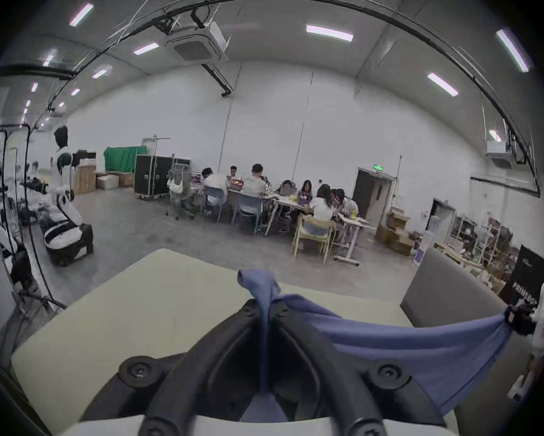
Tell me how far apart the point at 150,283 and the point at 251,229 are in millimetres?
2976

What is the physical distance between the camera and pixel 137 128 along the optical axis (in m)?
5.858

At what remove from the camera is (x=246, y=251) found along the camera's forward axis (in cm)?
265.0

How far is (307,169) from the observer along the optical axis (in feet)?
18.293

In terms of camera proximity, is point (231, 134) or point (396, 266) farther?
point (231, 134)

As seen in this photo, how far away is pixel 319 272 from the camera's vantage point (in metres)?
2.479

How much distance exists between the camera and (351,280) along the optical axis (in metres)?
2.369

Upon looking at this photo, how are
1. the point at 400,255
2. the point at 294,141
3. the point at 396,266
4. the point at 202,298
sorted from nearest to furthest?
the point at 202,298 → the point at 396,266 → the point at 400,255 → the point at 294,141

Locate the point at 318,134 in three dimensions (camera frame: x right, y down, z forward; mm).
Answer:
(1548, -2757, 5282)

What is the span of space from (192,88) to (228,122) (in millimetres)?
2443

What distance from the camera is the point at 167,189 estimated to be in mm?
4871

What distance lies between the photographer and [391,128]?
4.858 meters

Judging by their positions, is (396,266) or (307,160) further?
(307,160)

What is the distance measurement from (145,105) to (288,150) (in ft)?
22.838

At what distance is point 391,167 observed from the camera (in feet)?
16.999

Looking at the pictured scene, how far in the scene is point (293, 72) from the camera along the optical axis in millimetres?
4857

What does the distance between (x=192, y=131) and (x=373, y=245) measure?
7.244 meters

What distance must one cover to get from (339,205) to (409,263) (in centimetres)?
262.4

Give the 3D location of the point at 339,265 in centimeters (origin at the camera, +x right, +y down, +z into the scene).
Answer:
(118.0, 81.6, 283.8)

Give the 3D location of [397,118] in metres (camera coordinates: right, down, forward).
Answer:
(4.626, -3.676, 4.724)

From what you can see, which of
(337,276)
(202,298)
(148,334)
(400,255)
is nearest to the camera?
(148,334)

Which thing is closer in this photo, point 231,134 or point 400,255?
point 400,255

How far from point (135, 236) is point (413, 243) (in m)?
6.569
